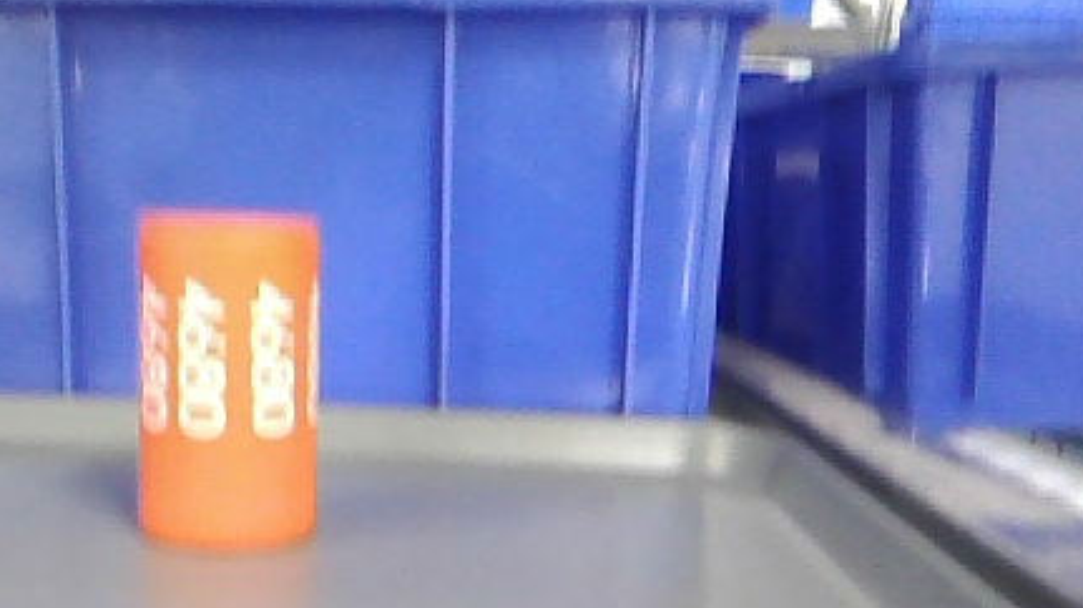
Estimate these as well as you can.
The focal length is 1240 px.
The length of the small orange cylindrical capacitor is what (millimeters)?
83 millimetres
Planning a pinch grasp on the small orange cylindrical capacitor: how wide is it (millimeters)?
45 millimetres
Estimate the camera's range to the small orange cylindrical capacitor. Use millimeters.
301 millimetres
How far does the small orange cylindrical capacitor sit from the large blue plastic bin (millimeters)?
161 millimetres
